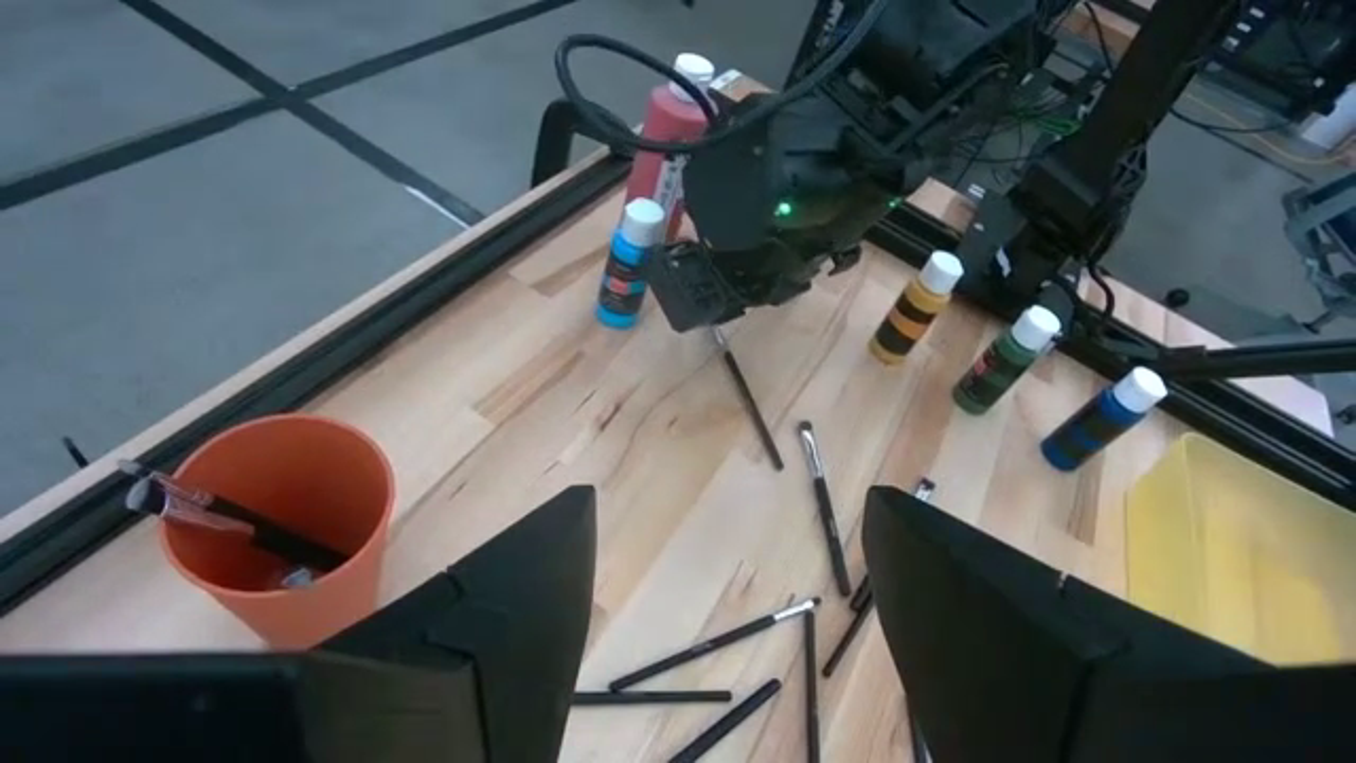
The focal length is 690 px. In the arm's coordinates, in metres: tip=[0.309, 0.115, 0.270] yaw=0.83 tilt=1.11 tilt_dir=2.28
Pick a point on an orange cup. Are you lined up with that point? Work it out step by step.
Orange cup: pixel (278, 526)
Going straight down, the gripper lands: below the image
Error right in the image: about -0.143 m
Error up in the image: about 0.097 m
Image right, in the arm's axes = (cos(yaw), sin(yaw)) = (cos(0.83), sin(0.83)) = (0.675, 0.738)
Image up, in the arm's axes = (-sin(yaw), cos(yaw)) = (-0.738, 0.675)
Move = error right * image right + error up * image up = -0.143 * (0.675, 0.738) + 0.097 * (-0.738, 0.675) = (-0.168, -0.040) m
Target = tip + move = (0.309, 0.115) + (-0.168, -0.040) = (0.141, 0.075) m
Distance to move = sqrt((-0.168)^2 + (-0.040)^2) = 0.173 m
Lined up (within 0.02 m)? 0.173 >= 0.02, so no
